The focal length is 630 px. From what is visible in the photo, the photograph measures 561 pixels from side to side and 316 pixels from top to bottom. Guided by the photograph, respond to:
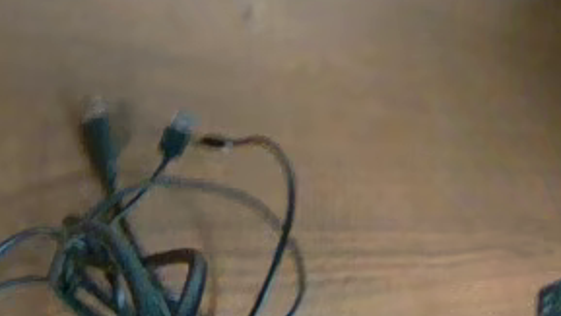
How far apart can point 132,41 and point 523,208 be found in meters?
0.449

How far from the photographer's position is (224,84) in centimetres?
44.6

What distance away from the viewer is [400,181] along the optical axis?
547mm

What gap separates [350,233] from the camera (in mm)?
477

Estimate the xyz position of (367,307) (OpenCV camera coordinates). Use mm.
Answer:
(60, 107, 459)

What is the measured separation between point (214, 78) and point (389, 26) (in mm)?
252

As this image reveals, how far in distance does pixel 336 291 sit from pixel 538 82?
503mm

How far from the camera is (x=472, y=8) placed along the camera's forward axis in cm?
77.9

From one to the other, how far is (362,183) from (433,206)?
3.56 inches

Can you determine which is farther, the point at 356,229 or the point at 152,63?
the point at 356,229

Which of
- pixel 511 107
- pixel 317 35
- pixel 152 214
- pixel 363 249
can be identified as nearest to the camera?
pixel 152 214

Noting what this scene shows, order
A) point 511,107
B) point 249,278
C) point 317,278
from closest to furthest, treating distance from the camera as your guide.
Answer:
point 249,278 < point 317,278 < point 511,107

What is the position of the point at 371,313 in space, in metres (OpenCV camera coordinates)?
(0.063, 0.111, 0.458)

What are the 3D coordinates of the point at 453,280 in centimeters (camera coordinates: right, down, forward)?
(14.0, 10.2, 54.5)

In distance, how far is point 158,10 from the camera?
16.85 inches

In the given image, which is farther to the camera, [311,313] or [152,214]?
[311,313]

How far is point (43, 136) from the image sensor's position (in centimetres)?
33.0

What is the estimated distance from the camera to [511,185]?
67.7 centimetres

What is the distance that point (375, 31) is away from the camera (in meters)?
0.611

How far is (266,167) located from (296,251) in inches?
2.39

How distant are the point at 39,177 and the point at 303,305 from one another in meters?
0.192

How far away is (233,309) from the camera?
0.375 m
